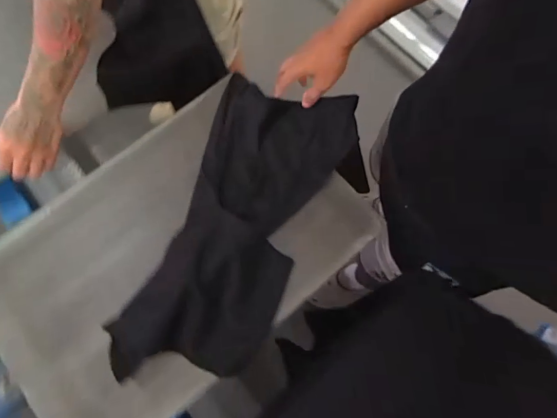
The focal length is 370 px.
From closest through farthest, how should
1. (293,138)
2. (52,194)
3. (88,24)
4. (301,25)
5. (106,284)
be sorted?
1. (88,24)
2. (106,284)
3. (293,138)
4. (52,194)
5. (301,25)

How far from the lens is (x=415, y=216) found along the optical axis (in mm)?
569

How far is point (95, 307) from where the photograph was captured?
1.873 ft

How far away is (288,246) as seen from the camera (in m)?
0.62

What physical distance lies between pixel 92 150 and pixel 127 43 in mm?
971

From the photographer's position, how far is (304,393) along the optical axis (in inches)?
25.96

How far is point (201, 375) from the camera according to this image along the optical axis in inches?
21.51

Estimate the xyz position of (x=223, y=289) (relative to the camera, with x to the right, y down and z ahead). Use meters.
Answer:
(-0.087, 0.127, 0.576)

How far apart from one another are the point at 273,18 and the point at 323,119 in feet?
4.57

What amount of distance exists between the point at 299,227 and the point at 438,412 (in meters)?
0.38

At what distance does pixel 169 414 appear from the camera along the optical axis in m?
0.54

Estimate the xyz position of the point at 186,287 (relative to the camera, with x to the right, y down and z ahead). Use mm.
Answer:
(-145, 124, 567)

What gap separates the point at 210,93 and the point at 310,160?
239 mm

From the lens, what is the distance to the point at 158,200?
25.25 inches

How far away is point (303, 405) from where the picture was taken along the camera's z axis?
631 mm

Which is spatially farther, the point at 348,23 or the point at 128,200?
the point at 128,200

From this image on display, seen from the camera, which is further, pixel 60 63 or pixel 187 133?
pixel 187 133

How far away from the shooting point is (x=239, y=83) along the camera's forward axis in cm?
67.4

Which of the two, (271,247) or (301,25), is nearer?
(271,247)

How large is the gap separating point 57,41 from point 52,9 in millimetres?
44

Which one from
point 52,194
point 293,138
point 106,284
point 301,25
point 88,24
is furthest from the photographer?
point 301,25

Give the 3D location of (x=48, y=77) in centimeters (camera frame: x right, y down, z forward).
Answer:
(-35.0, -20.1, 53.3)

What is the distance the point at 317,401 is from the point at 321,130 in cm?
47.1
